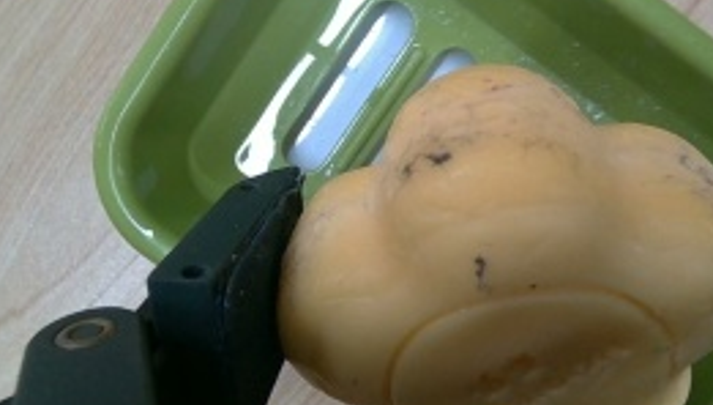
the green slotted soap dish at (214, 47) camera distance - 11.7 cm
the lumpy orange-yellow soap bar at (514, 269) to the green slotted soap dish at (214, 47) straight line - 8.1 cm
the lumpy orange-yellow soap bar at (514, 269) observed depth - 5.7 cm
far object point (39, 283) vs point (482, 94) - point (39, 283)
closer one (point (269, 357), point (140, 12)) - point (269, 357)
